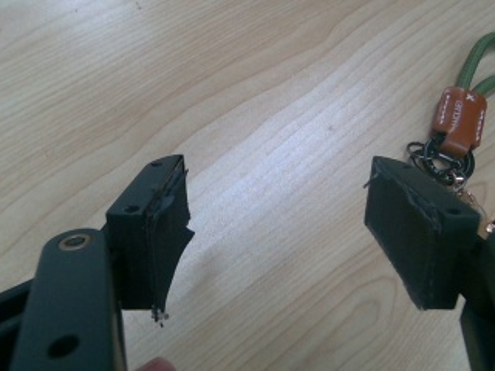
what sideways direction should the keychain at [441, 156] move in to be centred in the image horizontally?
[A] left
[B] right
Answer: [A] left
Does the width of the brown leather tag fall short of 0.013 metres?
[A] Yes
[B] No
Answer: [B] No
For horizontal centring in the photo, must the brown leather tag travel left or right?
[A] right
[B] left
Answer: [B] left
